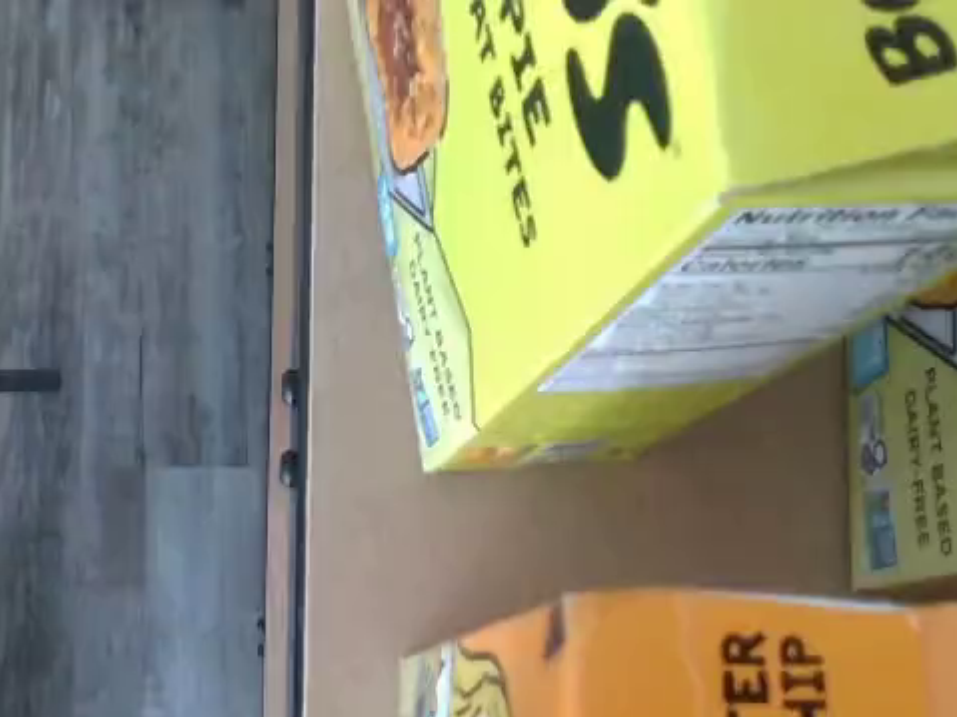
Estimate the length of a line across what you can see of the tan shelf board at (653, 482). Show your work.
Real size: about 12.5 cm
Edges: (309, 479), (845, 485)
Apparent size = sqrt((845 - 309)^2 + (485 - 479)^2) = 536 px
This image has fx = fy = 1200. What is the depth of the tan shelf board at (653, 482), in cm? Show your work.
Distance from the camera = focal length * real size / apparent size = 1200 * 12.5 / 536 = 28.0 cm
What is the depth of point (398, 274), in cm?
26.1
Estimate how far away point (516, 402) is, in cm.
20.8
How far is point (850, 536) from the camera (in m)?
0.280
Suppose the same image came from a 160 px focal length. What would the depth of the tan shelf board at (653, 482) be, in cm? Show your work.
Distance from the camera = focal length * real size / apparent size = 160 * 12.5 / 536 = 3.7 cm
